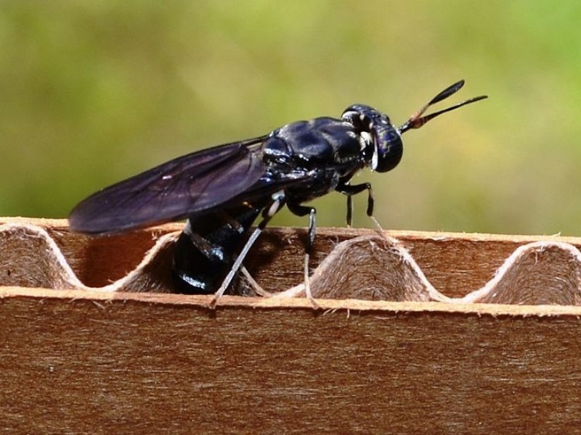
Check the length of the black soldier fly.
2.1 centimeters.
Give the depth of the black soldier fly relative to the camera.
5.8 centimeters.
